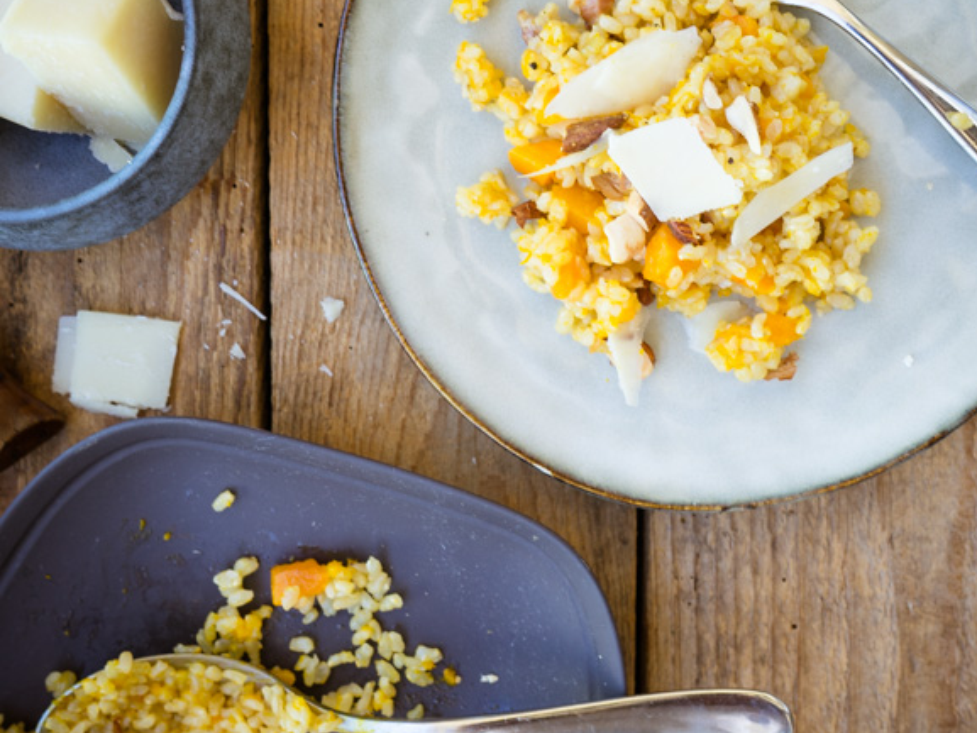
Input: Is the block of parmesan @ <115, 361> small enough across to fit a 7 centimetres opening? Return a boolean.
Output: True
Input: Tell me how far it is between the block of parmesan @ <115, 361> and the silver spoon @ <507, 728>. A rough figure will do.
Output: They're about 16 centimetres apart.
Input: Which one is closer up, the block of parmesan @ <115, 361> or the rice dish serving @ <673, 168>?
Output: The rice dish serving is the nearer one.
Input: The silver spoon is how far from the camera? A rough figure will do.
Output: Around 35 centimetres.
